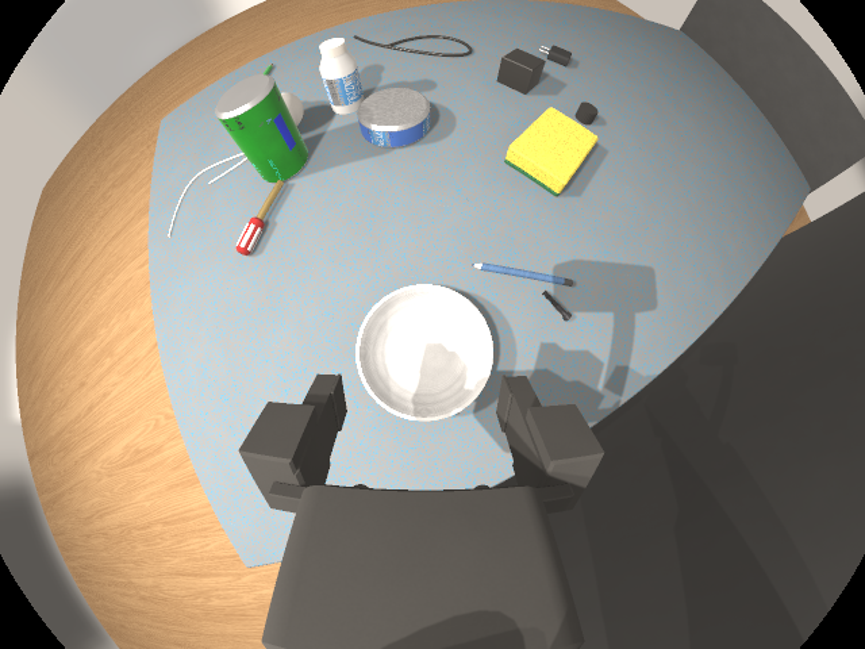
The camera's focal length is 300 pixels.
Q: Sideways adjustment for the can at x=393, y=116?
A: 0.031 m left
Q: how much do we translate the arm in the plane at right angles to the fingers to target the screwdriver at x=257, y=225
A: 0.177 m left and 0.071 m up
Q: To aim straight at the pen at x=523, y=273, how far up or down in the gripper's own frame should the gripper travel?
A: 0.018 m up
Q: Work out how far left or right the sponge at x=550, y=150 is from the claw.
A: 0.141 m right
